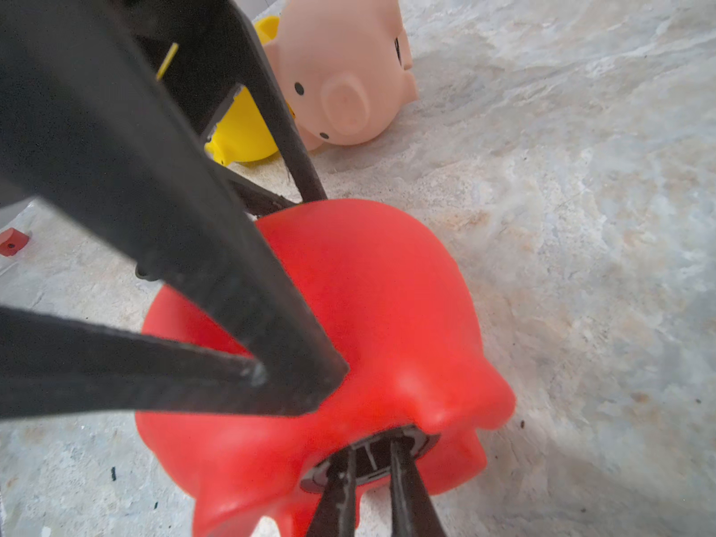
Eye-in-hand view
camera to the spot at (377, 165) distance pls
The camera is 0.257 meters from the spot at (377, 165).
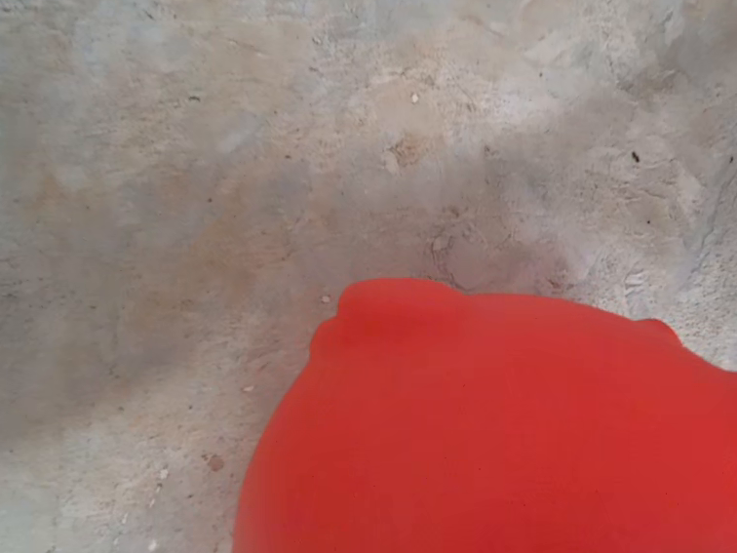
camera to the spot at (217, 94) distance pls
The camera is 0.159 meters from the spot at (217, 94).
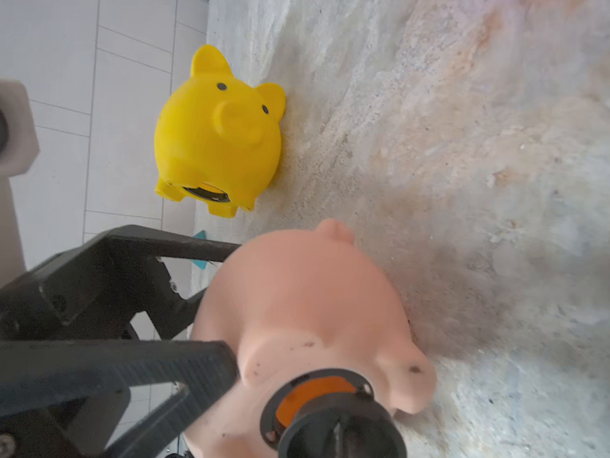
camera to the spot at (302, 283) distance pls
The camera is 0.117 meters from the spot at (302, 283).
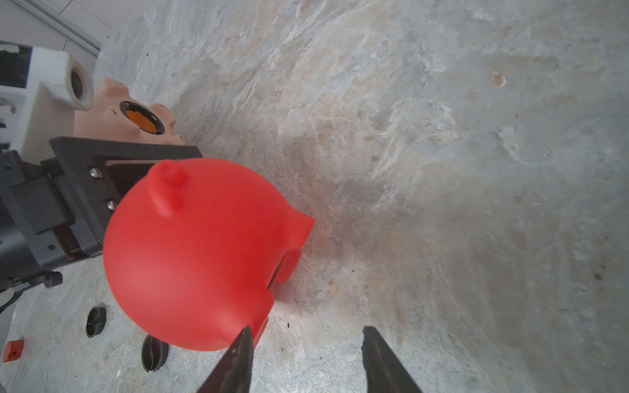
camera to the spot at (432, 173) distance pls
The camera is 0.162 meters from the spot at (432, 173).
